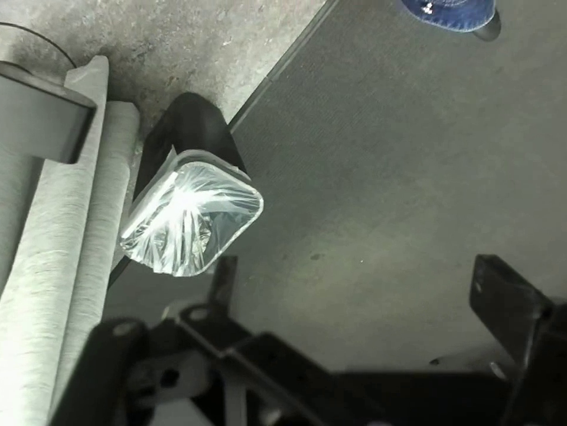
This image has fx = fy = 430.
> Tell me the distance between the camera and the lined trash bin at 191,213.
1.31 m
> From where this photo was taken, how far away is the spot at pixel 556,382?
0.08 m
> camera to the spot at pixel 199,26 distance pls
1.38 m
> I'm trying to figure out if the spot at pixel 46,291 or the spot at pixel 550,209 is closer to the camera. Which?
the spot at pixel 46,291
> I wonder if the spot at pixel 23,371 is further away from the camera than the spot at pixel 308,318. True or false?
false
> If I'm looking through this camera, how far away is the spot at pixel 106,136?
1.17 m
